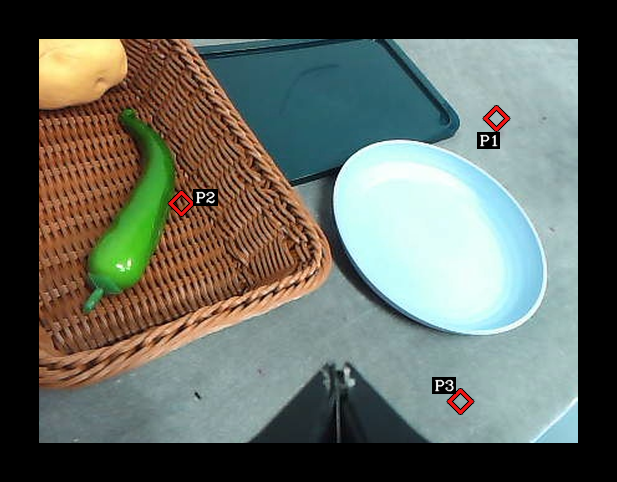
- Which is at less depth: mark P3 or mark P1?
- Mark P3.
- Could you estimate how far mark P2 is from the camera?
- 41.6 cm.
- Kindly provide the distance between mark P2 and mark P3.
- 25.0 cm.
